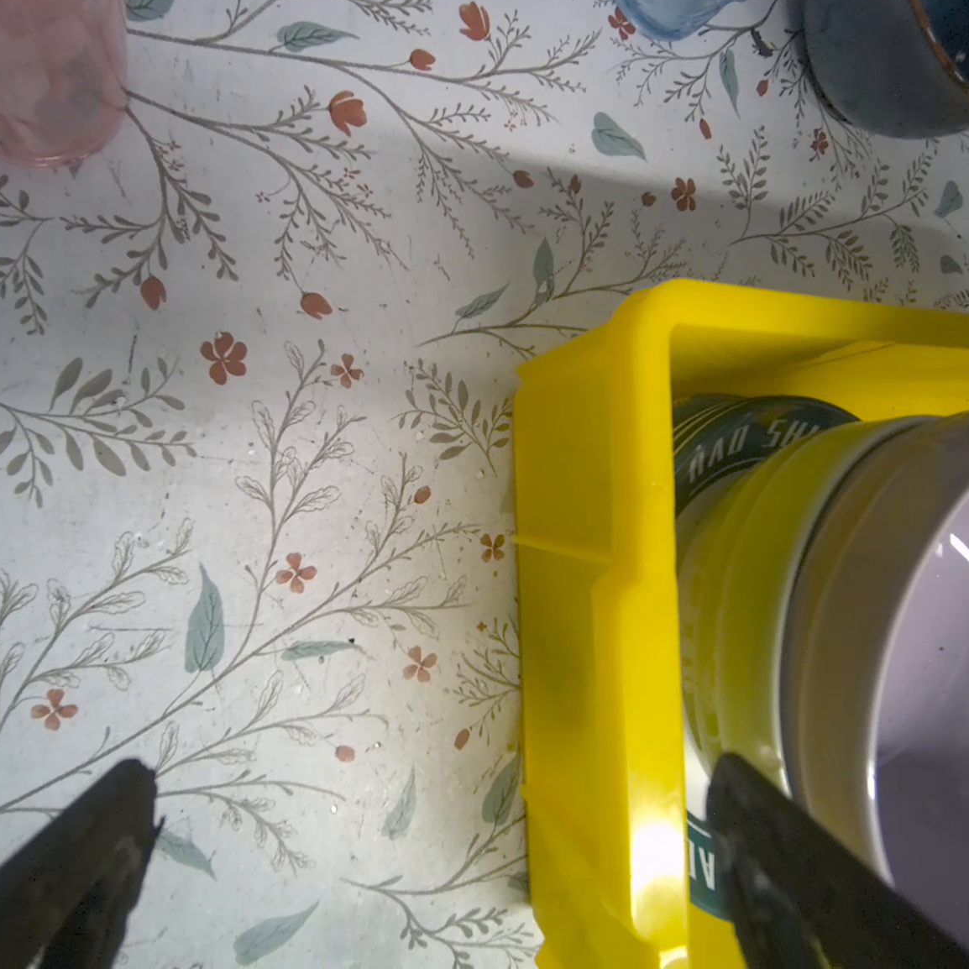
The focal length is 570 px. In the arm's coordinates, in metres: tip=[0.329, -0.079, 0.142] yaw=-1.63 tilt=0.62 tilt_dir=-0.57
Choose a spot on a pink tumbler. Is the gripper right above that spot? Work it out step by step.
Pink tumbler: at (2, 39)
Spot straight below the gripper: (307, 631)
Error right in the image ≈ -0.083 m
Error up in the image ≈ 0.144 m
Image right, in the arm's axes = (cos(yaw), sin(yaw)) = (cos(-1.63), sin(-1.63)) = (-0.059, -0.998)
Image up, in the arm's axes = (-sin(yaw), cos(yaw)) = (0.998, -0.059)
Move = error right * image right + error up * image up = -0.083 * (-0.059, -0.998) + 0.144 * (0.998, -0.059) = (0.149, 0.074) m
New position = tip + move = (0.329, -0.079) + (0.149, 0.074) = (0.478, -0.005) m
Distance to move = sqrt(0.149^2 + 0.074^2) = 0.166 m
Lined up (within 0.02 m)? 0.166 >= 0.02, so no
